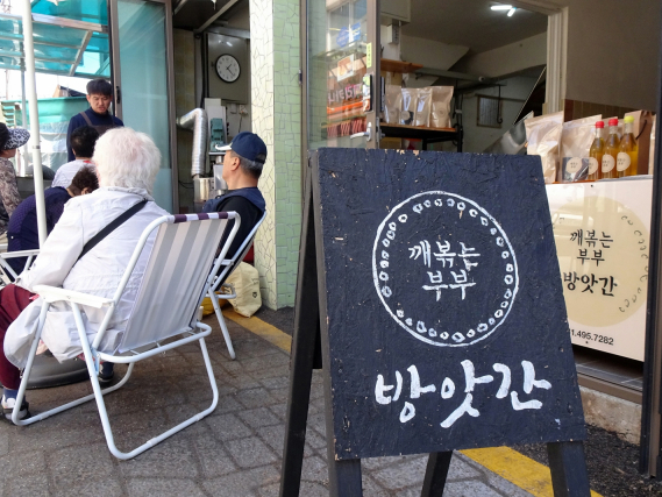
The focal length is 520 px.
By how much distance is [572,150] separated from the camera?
2850 mm

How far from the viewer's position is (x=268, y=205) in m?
4.29

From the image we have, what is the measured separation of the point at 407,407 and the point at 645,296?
1.74 meters

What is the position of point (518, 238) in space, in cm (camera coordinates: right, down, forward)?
(45, -3, 125)

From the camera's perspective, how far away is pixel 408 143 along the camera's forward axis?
17.8 feet

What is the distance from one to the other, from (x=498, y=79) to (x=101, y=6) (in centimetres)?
629

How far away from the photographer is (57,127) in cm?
674

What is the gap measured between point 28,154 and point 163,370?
6.12 m

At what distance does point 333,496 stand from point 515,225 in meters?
0.74

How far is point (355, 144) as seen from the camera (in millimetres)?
3744

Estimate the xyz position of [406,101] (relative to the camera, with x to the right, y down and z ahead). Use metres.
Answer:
(0.67, -1.31, 4.65)

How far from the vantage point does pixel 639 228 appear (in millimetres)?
2327

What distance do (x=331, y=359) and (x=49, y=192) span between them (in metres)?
2.92

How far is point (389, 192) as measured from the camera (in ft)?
3.92

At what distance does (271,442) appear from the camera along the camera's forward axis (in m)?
2.12

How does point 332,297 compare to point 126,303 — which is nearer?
point 332,297

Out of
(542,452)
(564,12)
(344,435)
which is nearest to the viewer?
(344,435)

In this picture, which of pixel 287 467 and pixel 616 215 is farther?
pixel 616 215

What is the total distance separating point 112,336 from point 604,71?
4606 mm

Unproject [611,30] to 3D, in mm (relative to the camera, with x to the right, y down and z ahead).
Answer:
(2518, -1954, 4708)

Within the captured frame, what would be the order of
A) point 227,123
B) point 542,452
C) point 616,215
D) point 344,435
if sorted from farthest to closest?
point 227,123 > point 616,215 > point 542,452 > point 344,435

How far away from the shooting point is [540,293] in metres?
1.23

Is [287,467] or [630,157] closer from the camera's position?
[287,467]
